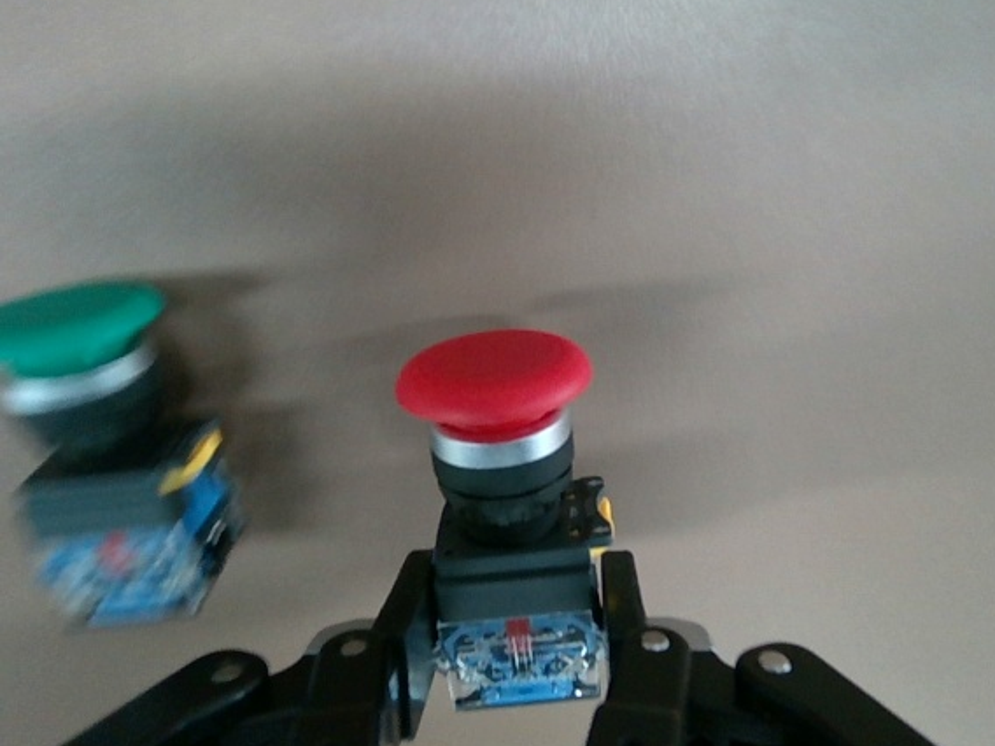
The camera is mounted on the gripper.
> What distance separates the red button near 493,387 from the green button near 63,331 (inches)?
3.9
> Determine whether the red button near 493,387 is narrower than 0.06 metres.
Yes.
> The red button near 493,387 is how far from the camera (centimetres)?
12.9
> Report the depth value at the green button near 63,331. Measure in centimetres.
14.8
